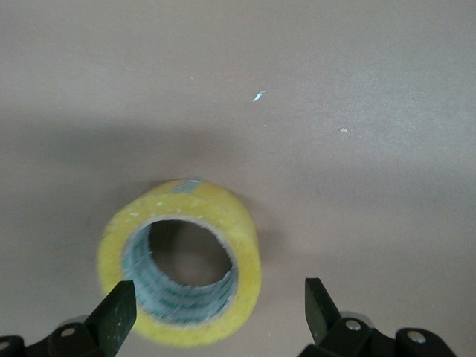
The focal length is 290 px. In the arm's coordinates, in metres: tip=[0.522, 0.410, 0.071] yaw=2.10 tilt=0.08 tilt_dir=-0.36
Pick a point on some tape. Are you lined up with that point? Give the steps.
Tape: pixel (179, 315)
Spot straight below the gripper: (229, 246)
Gap right in the image ≈ -0.034 m
Gap up in the image ≈ -0.039 m
Image right, in the arm's axes = (cos(yaw), sin(yaw)) = (cos(2.10), sin(2.10)) = (-0.505, 0.863)
Image up, in the arm's axes = (-sin(yaw), cos(yaw)) = (-0.863, -0.505)
Move = gap right × image right + gap up × image up = -0.034 × (-0.505, 0.863) + (-0.039) × (-0.863, -0.505) = (0.051, -0.010) m
Goal = tip + move = (0.522, 0.410) + (0.051, -0.010) = (0.573, 0.400) m
Length of the move = √(0.051² + (-0.010)²) = 0.052 m
Lined up (within 0.02 m)? 0.052 ≥ 0.02, so no
